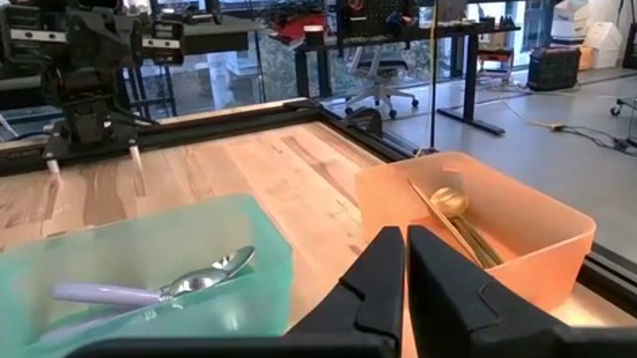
Which is the far one, point (597, 95) or point (340, 222)? Point (597, 95).
Depth of point (613, 291) from the viewer? ~32 cm.
Less than 700 cm from the camera: is that where point (378, 52) is? Yes.
Between point (249, 83) and point (593, 143), what's closest to the camera? Point (593, 143).
Please verify whether the lens is less than 200 cm from point (529, 145). No.
